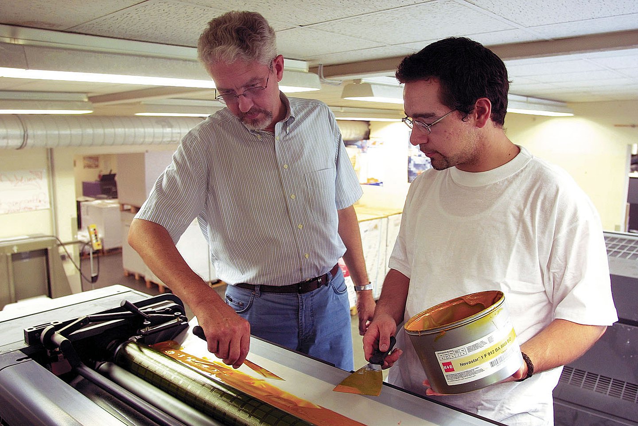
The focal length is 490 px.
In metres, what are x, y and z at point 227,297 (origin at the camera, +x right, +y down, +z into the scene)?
(-0.33, 0.30, 1.77)

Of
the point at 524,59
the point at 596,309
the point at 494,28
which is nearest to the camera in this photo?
the point at 596,309

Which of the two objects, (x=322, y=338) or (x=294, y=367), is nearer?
(x=294, y=367)

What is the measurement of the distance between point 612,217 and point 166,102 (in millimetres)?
5301

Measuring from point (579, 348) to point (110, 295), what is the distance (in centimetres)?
139

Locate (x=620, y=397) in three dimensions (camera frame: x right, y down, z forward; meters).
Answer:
(1.15, 0.71, 1.89)

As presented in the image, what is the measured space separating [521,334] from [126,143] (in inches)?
201

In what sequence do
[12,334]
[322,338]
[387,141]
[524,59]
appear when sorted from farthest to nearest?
[387,141] > [524,59] > [322,338] > [12,334]

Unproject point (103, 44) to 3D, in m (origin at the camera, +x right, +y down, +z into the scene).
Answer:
(-0.92, -0.72, 2.12)

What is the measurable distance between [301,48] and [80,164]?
11.4 metres

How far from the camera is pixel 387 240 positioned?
21.2 feet

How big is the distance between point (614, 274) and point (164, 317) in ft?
5.43

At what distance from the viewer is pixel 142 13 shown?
5.75ft

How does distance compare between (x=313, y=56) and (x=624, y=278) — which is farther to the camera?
(x=313, y=56)

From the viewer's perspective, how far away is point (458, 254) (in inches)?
49.1

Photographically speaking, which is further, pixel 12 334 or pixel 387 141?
pixel 387 141

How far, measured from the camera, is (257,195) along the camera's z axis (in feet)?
5.47

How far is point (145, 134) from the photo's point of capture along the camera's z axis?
5414mm

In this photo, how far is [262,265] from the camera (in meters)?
1.65

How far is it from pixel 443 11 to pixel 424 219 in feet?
2.85

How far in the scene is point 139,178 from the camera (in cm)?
667

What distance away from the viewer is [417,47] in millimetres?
2523

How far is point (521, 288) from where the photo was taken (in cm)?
116
